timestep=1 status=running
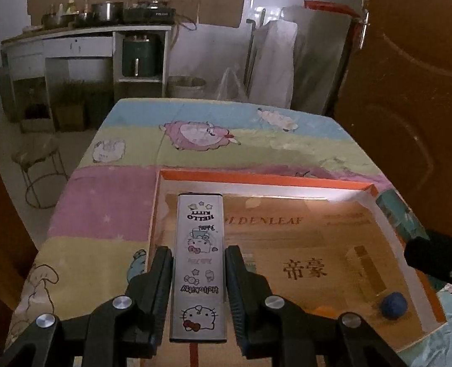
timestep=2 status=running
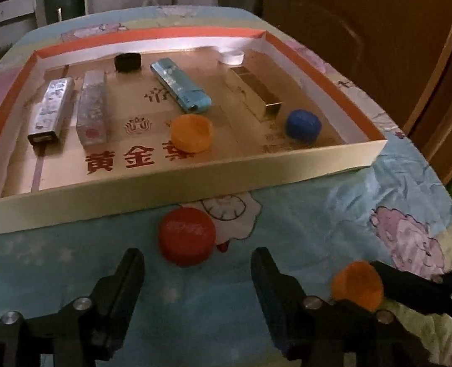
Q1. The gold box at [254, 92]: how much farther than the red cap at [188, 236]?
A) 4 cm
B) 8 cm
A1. B) 8 cm

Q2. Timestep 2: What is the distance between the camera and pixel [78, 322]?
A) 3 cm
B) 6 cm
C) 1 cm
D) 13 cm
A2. B) 6 cm

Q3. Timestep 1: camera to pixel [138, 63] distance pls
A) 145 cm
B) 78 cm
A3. A) 145 cm

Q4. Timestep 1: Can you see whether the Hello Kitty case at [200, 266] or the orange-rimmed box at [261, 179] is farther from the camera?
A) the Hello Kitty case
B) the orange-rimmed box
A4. B) the orange-rimmed box

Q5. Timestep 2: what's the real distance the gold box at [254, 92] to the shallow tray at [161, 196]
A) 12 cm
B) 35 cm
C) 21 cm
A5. A) 12 cm

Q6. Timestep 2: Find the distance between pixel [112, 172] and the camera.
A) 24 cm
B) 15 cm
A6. B) 15 cm

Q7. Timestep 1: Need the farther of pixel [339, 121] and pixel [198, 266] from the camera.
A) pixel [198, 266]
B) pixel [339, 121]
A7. B) pixel [339, 121]

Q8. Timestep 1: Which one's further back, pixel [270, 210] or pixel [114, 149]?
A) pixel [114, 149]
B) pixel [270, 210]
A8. A) pixel [114, 149]

